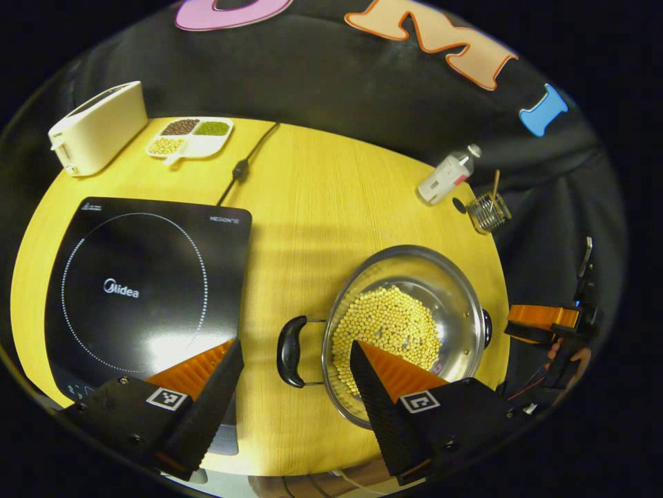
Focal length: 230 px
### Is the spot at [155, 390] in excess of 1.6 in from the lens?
yes

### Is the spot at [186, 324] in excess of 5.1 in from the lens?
yes

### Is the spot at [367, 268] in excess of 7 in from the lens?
yes

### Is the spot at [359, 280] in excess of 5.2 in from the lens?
yes

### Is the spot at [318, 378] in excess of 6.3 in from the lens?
yes

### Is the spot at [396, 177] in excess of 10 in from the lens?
yes

